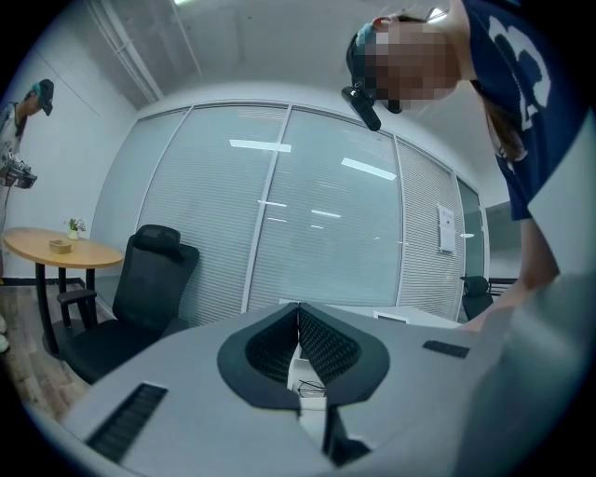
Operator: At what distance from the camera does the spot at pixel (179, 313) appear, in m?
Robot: 0.780 m.
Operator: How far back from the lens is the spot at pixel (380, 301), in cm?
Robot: 89.9 cm.
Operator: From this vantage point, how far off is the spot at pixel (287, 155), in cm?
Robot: 98.4 cm.
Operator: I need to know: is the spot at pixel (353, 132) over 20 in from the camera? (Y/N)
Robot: Y.
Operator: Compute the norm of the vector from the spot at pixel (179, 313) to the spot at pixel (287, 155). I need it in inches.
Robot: 57.0 in.
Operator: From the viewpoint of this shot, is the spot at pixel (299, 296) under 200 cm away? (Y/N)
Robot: Y.
